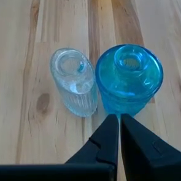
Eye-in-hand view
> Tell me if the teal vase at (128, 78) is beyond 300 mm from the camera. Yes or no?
No.
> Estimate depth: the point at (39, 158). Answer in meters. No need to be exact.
0.24 m.
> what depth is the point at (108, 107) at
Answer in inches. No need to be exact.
9 in.
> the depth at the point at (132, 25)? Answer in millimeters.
333 mm.
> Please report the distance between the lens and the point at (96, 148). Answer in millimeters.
67 mm.
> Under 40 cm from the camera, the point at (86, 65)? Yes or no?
Yes.
